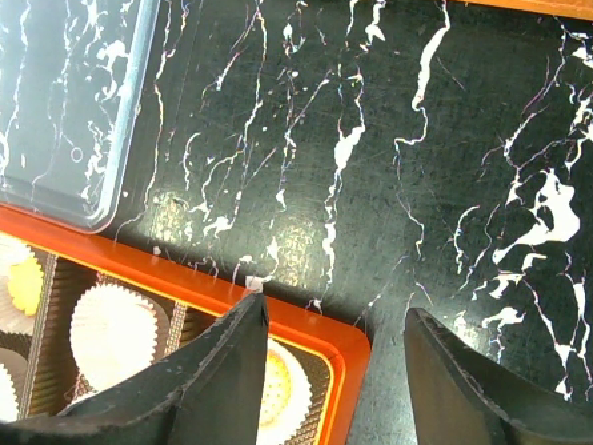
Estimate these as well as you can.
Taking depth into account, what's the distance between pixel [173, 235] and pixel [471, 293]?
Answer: 20.3 centimetres.
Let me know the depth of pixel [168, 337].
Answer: 31.7 centimetres.
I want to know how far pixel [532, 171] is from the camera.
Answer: 27.8 centimetres.
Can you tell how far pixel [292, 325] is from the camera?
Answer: 28.9 centimetres.
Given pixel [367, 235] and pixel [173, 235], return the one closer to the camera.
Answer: Pixel [367, 235].
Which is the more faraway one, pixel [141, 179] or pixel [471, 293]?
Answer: Pixel [141, 179].
